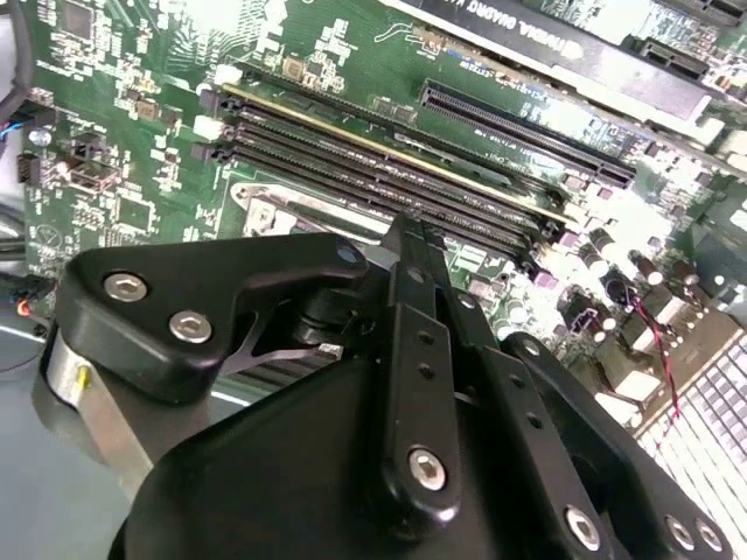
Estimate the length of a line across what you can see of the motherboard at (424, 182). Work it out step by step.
True size ~ 30.4 cm
Edge pixels: (23, 182), (737, 182)
Apparent size = 737 - 23 = 714 px
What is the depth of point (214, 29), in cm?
17.1
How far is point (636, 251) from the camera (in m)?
0.207
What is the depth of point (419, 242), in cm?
14.5
